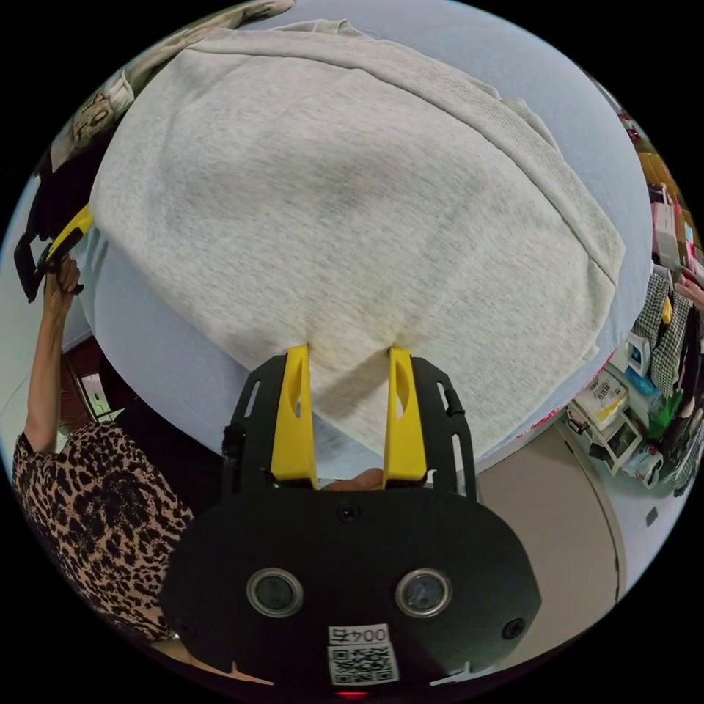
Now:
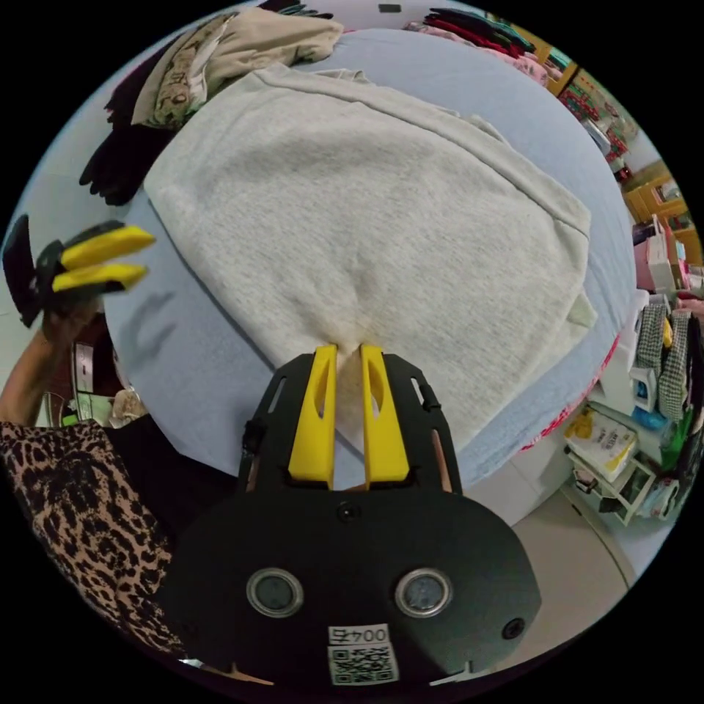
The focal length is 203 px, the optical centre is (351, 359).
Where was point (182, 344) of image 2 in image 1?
[209, 388]
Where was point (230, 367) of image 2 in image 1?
hidden
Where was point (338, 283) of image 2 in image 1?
[372, 353]
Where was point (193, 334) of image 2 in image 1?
[219, 381]
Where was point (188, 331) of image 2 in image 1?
[211, 378]
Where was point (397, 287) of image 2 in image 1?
[429, 355]
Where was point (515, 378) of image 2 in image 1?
[515, 418]
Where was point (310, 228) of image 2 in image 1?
[332, 293]
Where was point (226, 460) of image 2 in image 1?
hidden
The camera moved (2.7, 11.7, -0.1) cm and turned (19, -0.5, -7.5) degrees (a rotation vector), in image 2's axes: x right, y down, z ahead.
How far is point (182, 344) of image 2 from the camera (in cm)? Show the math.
In image 1: (209, 388)
Lens distortion: too large to triangulate
Depth by eye ≈ 23.2 cm
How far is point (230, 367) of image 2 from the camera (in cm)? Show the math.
In image 1: hidden, so can't triangulate
Depth by eye ≈ 22.3 cm
